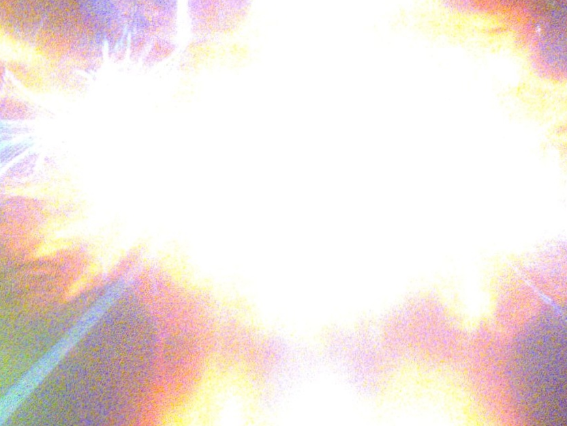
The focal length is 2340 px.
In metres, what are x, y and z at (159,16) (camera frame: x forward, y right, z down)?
(76.49, -4.07, -6.40)

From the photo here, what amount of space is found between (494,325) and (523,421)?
358 centimetres

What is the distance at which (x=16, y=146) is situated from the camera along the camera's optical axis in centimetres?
4562

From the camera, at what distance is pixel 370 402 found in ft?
50.8

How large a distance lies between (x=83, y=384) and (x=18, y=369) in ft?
2.30

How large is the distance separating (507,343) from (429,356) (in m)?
0.51

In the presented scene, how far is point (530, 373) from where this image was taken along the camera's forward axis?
13.2 m

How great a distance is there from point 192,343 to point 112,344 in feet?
1.65

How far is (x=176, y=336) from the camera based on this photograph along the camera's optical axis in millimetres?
15084

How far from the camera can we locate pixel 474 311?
15.3 meters

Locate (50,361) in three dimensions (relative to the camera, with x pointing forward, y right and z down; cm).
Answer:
(1374, -137, 86)

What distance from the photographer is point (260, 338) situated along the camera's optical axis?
608 inches

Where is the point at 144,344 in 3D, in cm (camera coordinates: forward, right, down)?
(1464, -87, 81)

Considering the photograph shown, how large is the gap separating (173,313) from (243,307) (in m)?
1.62

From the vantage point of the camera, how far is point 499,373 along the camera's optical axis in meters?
13.1

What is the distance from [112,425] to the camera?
36.3 feet

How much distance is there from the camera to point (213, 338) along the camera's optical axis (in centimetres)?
1550

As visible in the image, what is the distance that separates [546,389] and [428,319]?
2.74 meters
